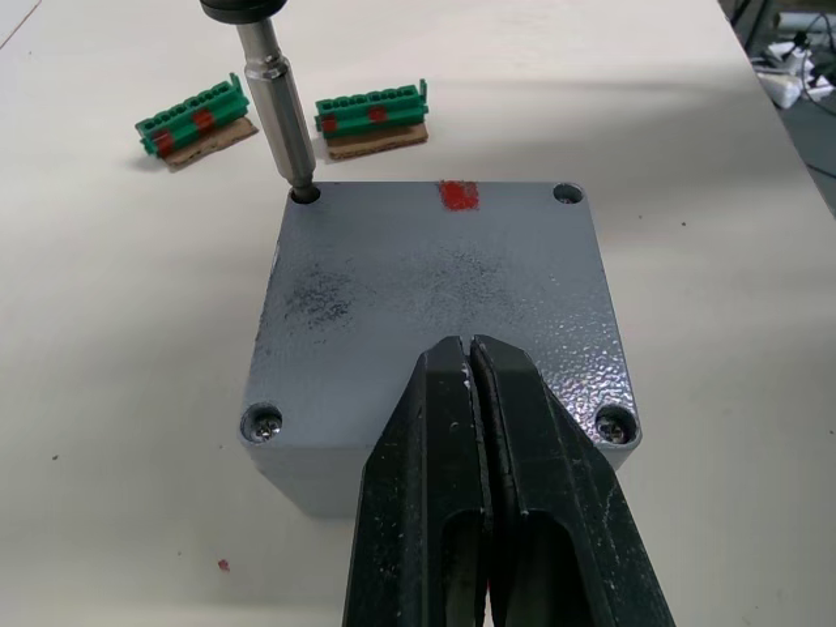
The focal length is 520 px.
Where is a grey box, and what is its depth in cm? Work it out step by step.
Location: (382, 273)
Endpoints: (251, 365), (609, 299)
Span in the image = sqrt((609 - 251)**2 + (365 - 299)**2) = 364 px
Physical span ~ 7.6 cm
Distance from the camera = focal length * physical span / span in the image = 520 * 7.6 / 364 = 10.9 cm
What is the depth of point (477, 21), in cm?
26.0
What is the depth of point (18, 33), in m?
0.26
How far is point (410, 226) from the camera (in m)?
0.12
